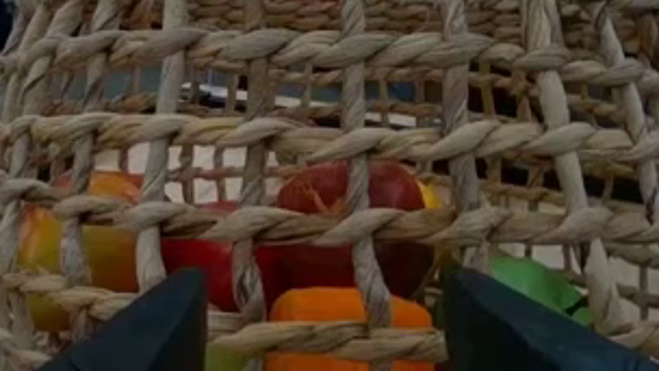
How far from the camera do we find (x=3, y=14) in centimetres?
422.0

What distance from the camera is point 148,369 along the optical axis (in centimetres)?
7.0

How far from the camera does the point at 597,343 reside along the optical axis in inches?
3.21

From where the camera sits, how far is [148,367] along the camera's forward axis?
7.1 cm
